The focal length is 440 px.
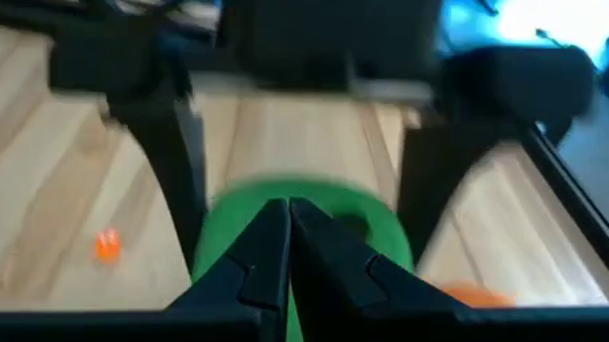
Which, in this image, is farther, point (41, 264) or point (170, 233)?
point (170, 233)

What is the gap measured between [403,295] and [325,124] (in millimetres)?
434

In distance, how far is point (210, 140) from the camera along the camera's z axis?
417 mm

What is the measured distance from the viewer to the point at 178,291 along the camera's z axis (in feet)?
0.950

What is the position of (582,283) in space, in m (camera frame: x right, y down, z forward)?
(0.235, 0.095, 0.406)

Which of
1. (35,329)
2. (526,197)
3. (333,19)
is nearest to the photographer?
(35,329)

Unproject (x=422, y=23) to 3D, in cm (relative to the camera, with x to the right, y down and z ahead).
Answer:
(2.6, -3.3, 9.9)

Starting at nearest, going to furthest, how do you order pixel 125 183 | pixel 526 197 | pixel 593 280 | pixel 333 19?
1. pixel 333 19
2. pixel 125 183
3. pixel 593 280
4. pixel 526 197

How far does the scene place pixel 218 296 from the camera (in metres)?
0.061

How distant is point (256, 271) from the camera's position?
69 mm

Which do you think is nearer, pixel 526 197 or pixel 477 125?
pixel 477 125

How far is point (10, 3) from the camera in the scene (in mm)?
485

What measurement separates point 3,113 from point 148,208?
174 millimetres

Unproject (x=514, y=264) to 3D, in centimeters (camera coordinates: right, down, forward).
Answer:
(17.7, 7.9, 40.0)

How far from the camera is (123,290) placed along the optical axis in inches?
10.93

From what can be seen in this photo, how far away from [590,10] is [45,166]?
4.540m

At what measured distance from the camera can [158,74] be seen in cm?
14.5

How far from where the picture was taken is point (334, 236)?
84 mm

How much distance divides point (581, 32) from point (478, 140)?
4303 mm

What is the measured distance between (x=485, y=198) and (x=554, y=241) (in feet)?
0.226

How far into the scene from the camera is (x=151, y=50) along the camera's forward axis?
13.9 cm

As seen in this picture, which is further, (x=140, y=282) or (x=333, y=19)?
(x=140, y=282)

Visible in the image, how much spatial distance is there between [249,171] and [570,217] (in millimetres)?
331
